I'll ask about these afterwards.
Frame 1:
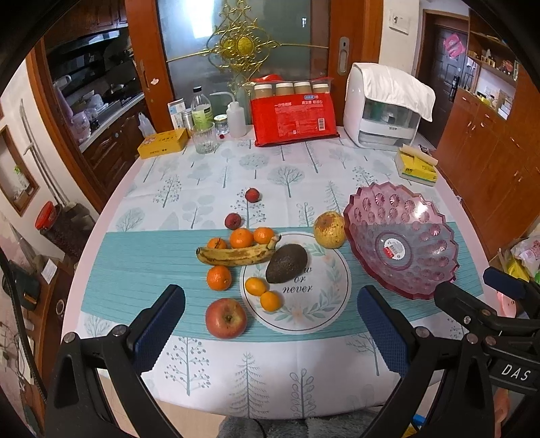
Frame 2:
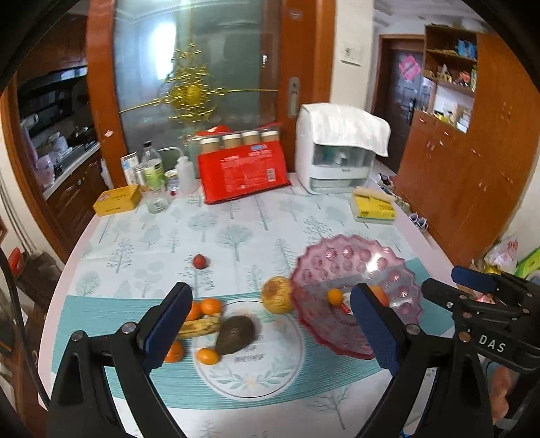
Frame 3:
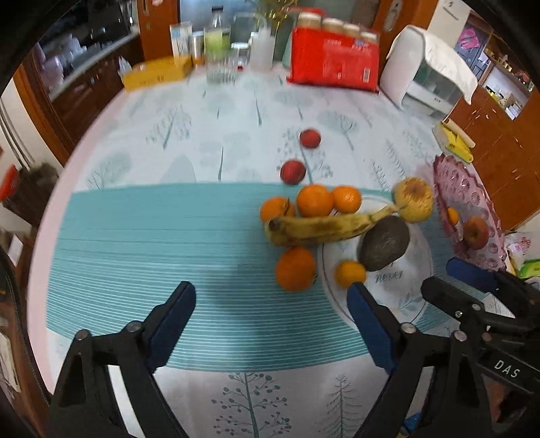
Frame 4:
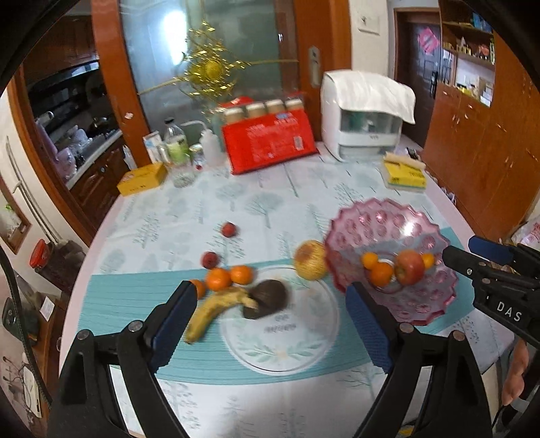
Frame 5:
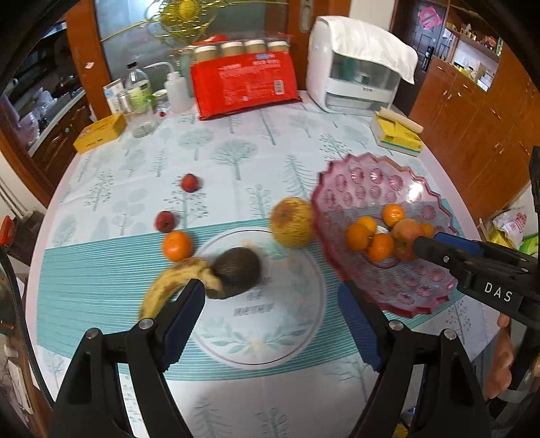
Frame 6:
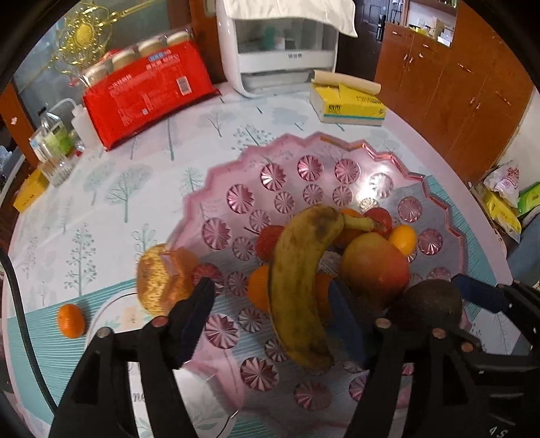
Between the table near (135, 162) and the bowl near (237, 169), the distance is 249mm.
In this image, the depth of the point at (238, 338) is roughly 142mm.
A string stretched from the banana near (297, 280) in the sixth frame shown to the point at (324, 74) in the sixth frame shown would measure 361mm.
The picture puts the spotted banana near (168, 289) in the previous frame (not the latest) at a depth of 238mm.
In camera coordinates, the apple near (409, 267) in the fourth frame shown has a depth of 298mm.
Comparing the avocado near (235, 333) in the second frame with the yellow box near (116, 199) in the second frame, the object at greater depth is the yellow box.
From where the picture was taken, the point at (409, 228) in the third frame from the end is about 376mm away.
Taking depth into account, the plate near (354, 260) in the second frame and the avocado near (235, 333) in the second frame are 304mm apart.
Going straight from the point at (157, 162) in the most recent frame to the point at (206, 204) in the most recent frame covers 205mm.
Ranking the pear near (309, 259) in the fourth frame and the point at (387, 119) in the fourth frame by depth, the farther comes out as the point at (387, 119) in the fourth frame.
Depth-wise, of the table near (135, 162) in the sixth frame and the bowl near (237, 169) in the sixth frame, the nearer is the bowl.
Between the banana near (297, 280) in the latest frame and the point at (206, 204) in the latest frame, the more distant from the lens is the point at (206, 204) in the latest frame.
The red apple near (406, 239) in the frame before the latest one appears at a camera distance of 256mm.
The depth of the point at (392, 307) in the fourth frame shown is 283mm.
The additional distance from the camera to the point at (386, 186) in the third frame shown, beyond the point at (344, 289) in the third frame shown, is 81mm.
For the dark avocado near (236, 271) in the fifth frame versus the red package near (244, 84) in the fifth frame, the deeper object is the red package.
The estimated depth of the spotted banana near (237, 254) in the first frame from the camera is 361mm.
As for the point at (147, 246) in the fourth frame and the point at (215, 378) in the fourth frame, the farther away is the point at (147, 246) in the fourth frame.
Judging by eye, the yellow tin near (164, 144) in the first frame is 624mm from the camera.
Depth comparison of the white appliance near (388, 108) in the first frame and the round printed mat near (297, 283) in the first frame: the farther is the white appliance.
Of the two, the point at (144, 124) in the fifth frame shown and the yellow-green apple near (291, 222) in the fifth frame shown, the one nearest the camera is the yellow-green apple near (291, 222) in the fifth frame shown.
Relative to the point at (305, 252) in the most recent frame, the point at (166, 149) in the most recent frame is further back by 180mm.
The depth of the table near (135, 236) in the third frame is 222mm.
